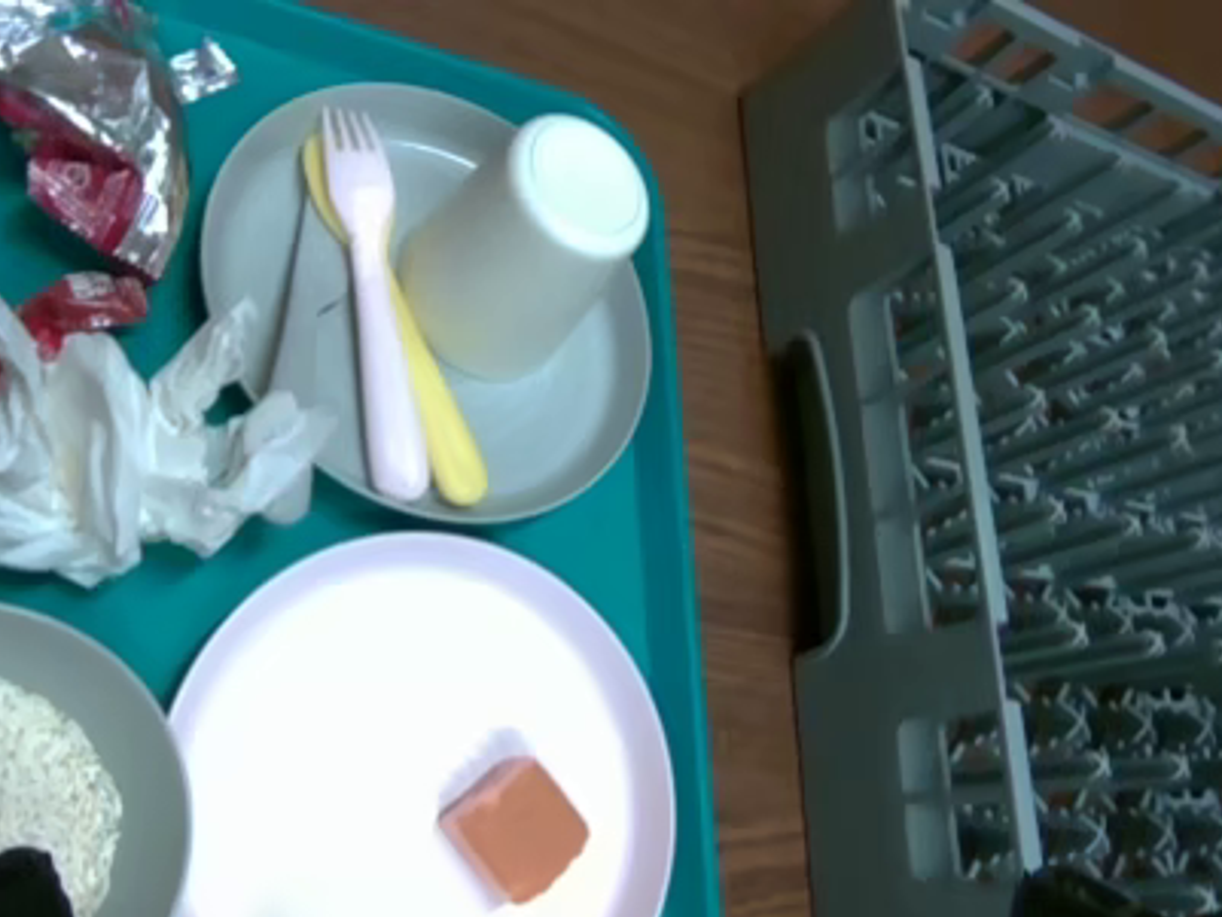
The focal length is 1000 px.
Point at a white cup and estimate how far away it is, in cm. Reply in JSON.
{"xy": [513, 257], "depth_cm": 34.4}
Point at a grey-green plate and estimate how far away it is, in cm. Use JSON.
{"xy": [553, 421], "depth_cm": 41.4}
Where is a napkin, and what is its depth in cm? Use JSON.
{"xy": [99, 470], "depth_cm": 27.9}
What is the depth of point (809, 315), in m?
0.468
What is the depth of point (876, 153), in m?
0.447
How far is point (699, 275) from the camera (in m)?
0.485
